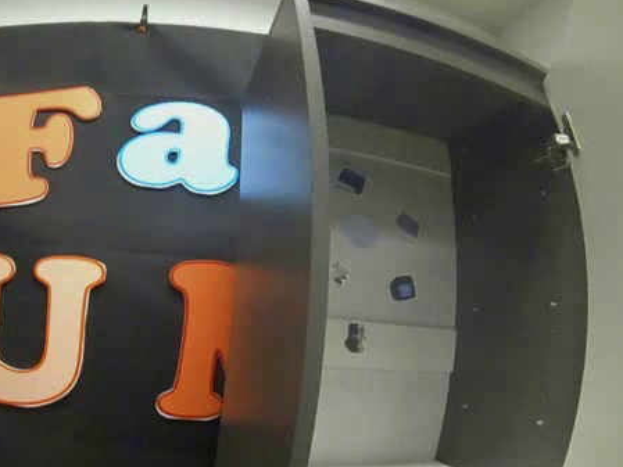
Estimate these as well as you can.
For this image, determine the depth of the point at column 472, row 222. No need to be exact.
72 cm
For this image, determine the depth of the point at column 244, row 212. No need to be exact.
63 cm
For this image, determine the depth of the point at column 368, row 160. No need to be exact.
75 cm
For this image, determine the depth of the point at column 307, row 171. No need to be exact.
36 cm
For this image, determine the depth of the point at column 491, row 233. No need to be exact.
67 cm
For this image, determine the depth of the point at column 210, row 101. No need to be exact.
87 cm
